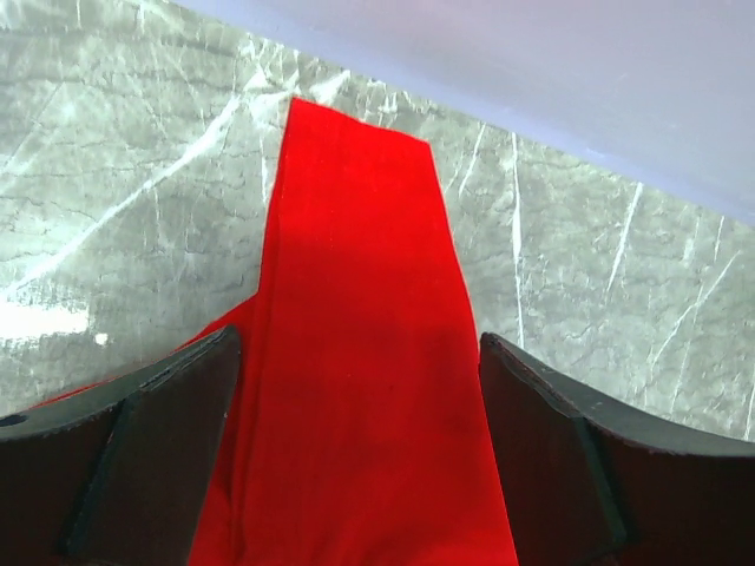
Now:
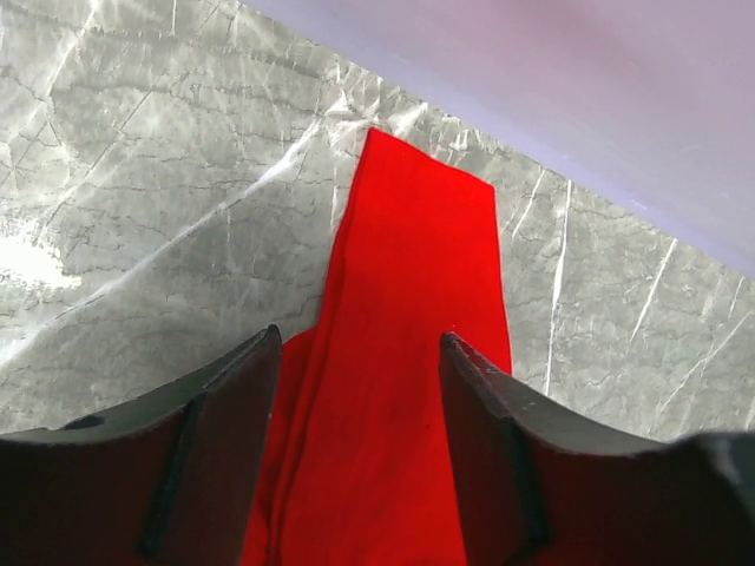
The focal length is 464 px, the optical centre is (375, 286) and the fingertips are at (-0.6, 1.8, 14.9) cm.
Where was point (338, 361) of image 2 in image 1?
[285, 328]
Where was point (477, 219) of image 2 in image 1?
[417, 178]
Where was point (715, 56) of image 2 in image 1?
out of view
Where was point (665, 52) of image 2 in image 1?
out of view
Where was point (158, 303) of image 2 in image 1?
[92, 283]
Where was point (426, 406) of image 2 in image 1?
[388, 368]
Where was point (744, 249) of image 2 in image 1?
[715, 186]
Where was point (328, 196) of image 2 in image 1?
[257, 167]
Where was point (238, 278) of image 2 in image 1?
[173, 254]
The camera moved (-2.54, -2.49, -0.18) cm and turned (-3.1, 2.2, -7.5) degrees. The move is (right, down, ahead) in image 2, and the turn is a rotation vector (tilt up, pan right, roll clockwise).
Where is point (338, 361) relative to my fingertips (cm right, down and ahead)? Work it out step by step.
Match in image 1: (285, 328)
Lens distortion: small
Without the rotation = (285, 328) rotated by (3.1, -2.2, 7.5) degrees = (264, 290)
Disparity in x = 264 - 338 = -74 px
Pixels from centre = 264 - 375 = -111 px
Depth = (focal length * move right - pixels from centre * move ahead) / disparity = (464 * (-2.54) - (-111) * (-0.18)) / (-74) = (-1178.56 - 19.98) / (-74) = -1198.54 / (-74) = 16.2 cm
Right of the camera = (x - centre x) * depth / focal length = (338 - 375) * 16.2 / 464 = -1.3 cm
Down from the camera = (y - centre y) * depth / focal length = (361 - 286) * 16.2 / 464 = 2.6 cm
Offset = (right, down, depth) - fingertips = (-1.3, 2.6, 16.2) - (-0.6, 1.8, 14.9) = (-0.7, 0.8, 1.3) cm
If I closed now, would that point be between the fingertips? maybe
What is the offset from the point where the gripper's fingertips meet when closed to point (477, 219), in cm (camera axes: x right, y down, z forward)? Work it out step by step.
Match in image 1: (417, 178)
Lens distortion: small
Without the rotation = (417, 178) rotated by (3.1, -2.2, 7.5) degrees = (415, 157)
Disparity in x = 415 - 477 = -62 px
Pixels from centre = 415 - 375 = 40 px
Depth = (focal length * move right - pixels from centre * move ahead) / disparity = (464 * (-2.54) - 40 * (-0.18)) / (-62) = (-1178.56 - (-7.2)) / (-62) = -1171.36 / (-62) = 18.9 cm
Right of the camera = (x - centre x) * depth / focal length = (477 - 375) * 18.9 / 464 = 4.2 cm
Down from the camera = (y - centre y) * depth / focal length = (219 - 286) * 18.9 / 464 = -2.7 cm
Offset = (right, down, depth) - fingertips = (4.2, -2.7, 18.9) - (-0.6, 1.8, 14.9) = (4.8, -4.5, 4.0) cm
If I closed now, would that point be between the fingertips? no
